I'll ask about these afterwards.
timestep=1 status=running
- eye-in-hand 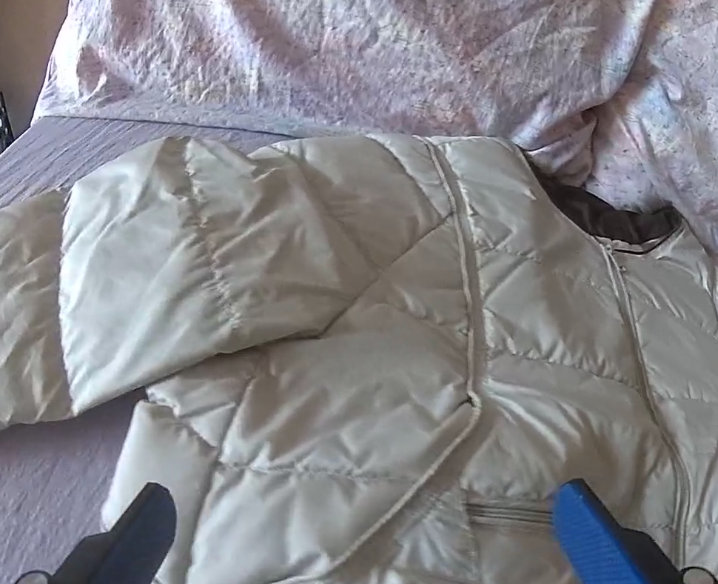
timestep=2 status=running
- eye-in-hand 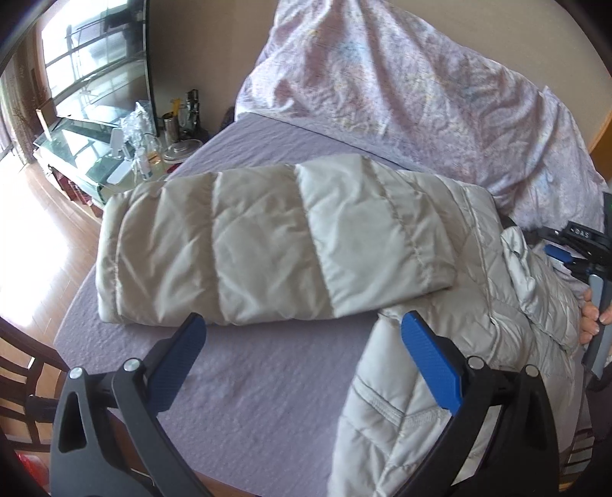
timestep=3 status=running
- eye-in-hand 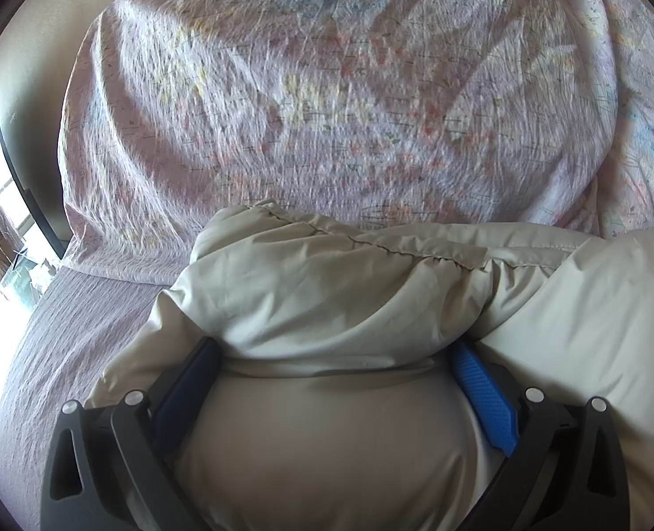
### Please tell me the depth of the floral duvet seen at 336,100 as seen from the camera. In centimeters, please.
11.4 centimeters.

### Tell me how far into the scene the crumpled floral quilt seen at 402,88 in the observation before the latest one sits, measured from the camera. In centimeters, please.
30.2 centimeters.

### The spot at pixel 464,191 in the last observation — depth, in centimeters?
12.9 centimeters.

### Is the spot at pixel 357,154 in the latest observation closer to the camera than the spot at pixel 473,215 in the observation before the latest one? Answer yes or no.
Yes.

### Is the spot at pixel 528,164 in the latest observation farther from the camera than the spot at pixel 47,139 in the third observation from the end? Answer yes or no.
No.

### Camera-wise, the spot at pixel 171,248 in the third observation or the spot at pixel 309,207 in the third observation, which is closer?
The spot at pixel 309,207 in the third observation.

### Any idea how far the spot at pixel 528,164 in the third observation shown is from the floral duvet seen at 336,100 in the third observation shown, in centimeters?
10.6 centimeters.

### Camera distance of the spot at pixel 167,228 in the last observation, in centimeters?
18.9 centimeters.

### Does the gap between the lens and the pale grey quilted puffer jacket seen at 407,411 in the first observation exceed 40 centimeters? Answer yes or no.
No.

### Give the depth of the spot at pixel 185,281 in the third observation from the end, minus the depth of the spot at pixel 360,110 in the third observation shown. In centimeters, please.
10.8 centimeters.

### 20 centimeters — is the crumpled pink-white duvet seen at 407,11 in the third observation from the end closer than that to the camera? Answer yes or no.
No.

